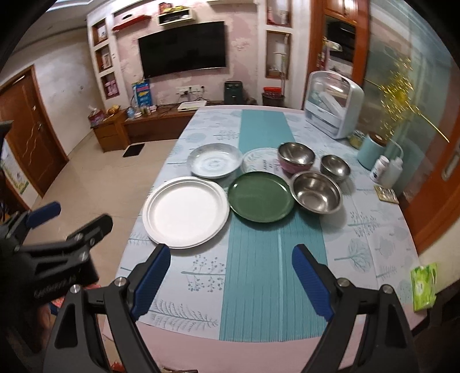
Input: Find the distance between the pale patterned deep plate at pixel (216, 161) and the camera. Answer in inches.
Output: That's 22.7 inches.
Input: Find the distance between the dish rack box at pixel (333, 103) and the camera. Answer in inches.
Output: That's 23.6 inches.
Input: Find the distance between the green plate at pixel (261, 196) and the camera. Answer in inches.
Output: That's 18.3 inches.
Input: Find the distance between the teal canister at pixel (371, 153) and the camera. Answer in inches.
Output: That's 19.8 inches.
Input: Find the distance between the white paper plate at pixel (185, 211) and the camera. Answer in inches.
Output: That's 17.6 inches.
Input: The green plate at pixel (261, 196) — how wide is it in reality (inches)?
Output: Around 6.8 inches, I'd say.
